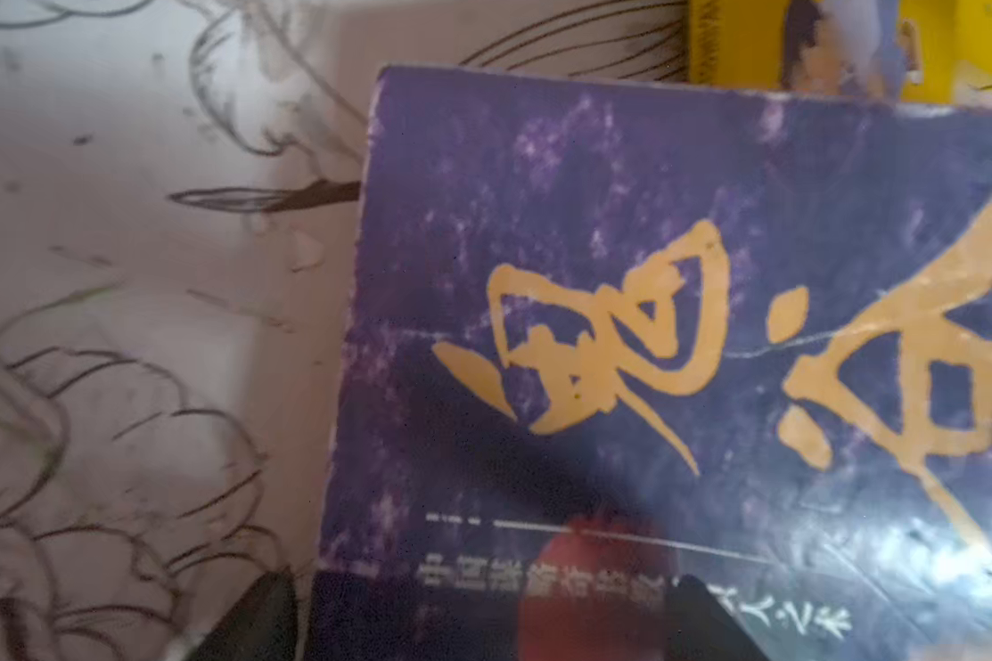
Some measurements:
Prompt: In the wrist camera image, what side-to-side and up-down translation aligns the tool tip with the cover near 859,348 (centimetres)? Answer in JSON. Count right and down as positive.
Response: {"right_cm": 6.1, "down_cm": -3.6}

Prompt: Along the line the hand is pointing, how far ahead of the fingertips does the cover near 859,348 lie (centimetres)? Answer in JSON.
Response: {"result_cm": 1.6}

